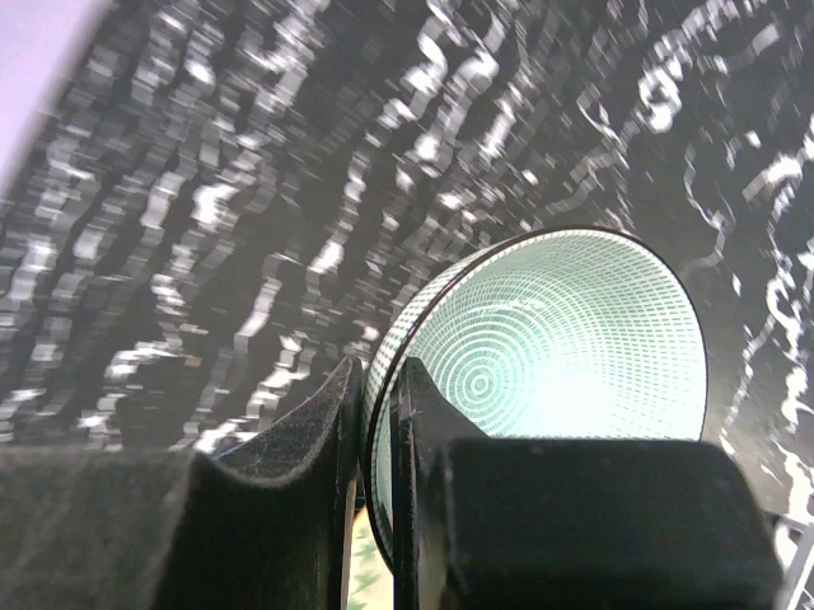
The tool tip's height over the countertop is 0.181 m.
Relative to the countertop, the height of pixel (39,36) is 0.019 m.
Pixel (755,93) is 0.000 m above the countertop.
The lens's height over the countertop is 0.322 m.
